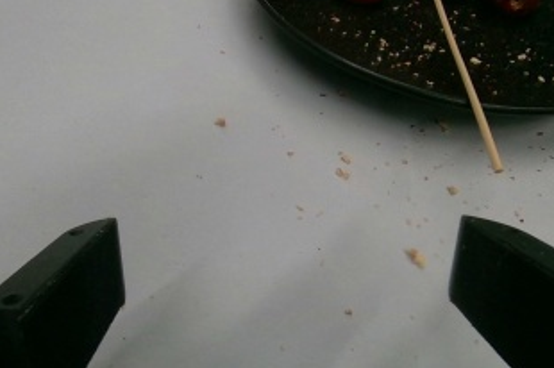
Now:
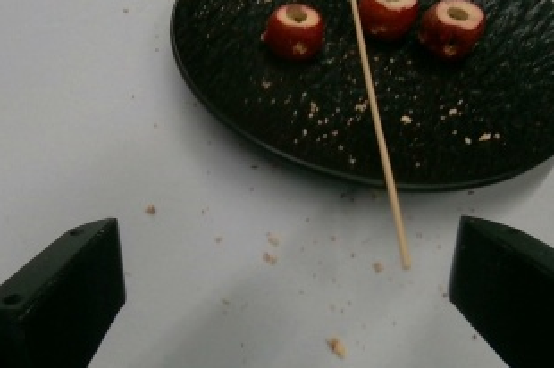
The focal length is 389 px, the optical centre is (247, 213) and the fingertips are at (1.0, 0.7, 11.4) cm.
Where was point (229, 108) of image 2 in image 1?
[305, 29]
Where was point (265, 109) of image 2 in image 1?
[338, 37]
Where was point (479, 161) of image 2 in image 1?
out of view
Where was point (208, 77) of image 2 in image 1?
[281, 4]
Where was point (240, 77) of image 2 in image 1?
[310, 10]
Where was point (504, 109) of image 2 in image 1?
out of view
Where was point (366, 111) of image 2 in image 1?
[435, 51]
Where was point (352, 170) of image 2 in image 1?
[432, 89]
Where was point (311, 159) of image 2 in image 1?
[390, 76]
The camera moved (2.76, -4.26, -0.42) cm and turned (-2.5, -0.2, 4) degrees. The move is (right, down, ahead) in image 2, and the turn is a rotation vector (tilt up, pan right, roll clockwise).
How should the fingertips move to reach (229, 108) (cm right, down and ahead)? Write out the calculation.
Same point in image 1: (305, 29)
Lens distortion: small
Corrected for the turn = (305, 29) rotated by (2.5, 0.2, -4) degrees = (294, 4)
Shift in y = 4 - 108 = -104 px
Pixels from centre = 4 - 213 = -209 px
Depth = (focal length * move down - pixels from centre * move ahead) / shift = (389 * (-4.26) - (-209) * (-0.42)) / (-104) = (-1657.14 - 87.78) / (-104) = -1744.92 / (-104) = 16.8 cm
Right of the camera = (x - centre x) * depth / focal length = (229 - 247) * 16.8 / 389 = -0.8 cm
Down from the camera = (y - centre y) * depth / focal length = (108 - 213) * 16.8 / 389 = -4.5 cm
Offset = (right, down, depth) - fingertips = (-0.8, -4.5, 16.8) - (1.0, 0.7, 11.4) = (-1.8, -5.2, 5.4) cm
If I closed now, would that point be between the fingertips? no
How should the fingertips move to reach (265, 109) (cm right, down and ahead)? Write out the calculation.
Same point in image 1: (338, 37)
Lens distortion: small
Corrected for the turn = (338, 37) rotated by (2.5, 0.2, -4) degrees = (328, 10)
Shift in y = 10 - 109 = -99 px
Pixels from centre = 10 - 213 = -203 px
Depth = (focal length * move down - pixels from centre * move ahead) / shift = (389 * (-4.26) - (-203) * (-0.42)) / (-99) = (-1657.14 - 85.26) / (-99) = -1742.4 / (-99) = 17.6 cm
Right of the camera = (x - centre x) * depth / focal length = (265 - 247) * 17.6 / 389 = 0.8 cm
Down from the camera = (y - centre y) * depth / focal length = (109 - 213) * 17.6 / 389 = -4.7 cm
Offset = (right, down, depth) - fingertips = (0.8, -4.7, 17.6) - (1.0, 0.7, 11.4) = (-0.2, -5.4, 6.2) cm
If I closed now, would that point be between the fingertips? no
